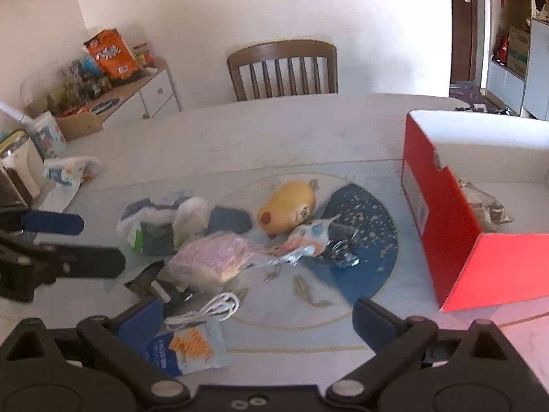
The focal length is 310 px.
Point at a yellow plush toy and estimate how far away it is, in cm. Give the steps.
Pixel: (291, 205)
Opposite edges: (262, 229), (312, 188)
Span in pixels = √((312 − 262)² + (229 − 188)²) = 65 px
True span ≈ 7.5 cm
Distance from the camera = focal length × true span ÷ span in pixels = 310 × 7.5 ÷ 65 = 35.8 cm
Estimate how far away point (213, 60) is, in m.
1.177
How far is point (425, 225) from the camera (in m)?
0.294
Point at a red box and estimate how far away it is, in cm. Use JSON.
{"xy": [488, 270], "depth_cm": 19.5}
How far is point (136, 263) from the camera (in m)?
0.364
